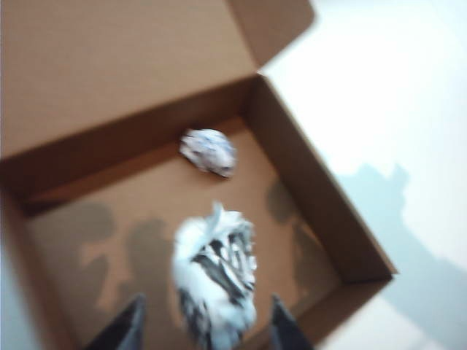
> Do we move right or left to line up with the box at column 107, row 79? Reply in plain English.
Left for the box.
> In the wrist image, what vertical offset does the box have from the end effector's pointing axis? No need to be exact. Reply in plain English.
Jog 3 centimetres up.
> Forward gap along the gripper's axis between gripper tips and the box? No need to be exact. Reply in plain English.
The box is 16 centimetres ahead.
